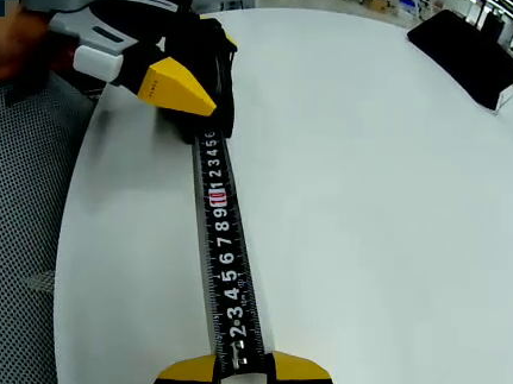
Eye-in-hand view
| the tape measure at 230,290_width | 2 cm |
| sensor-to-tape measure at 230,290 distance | 12 cm |
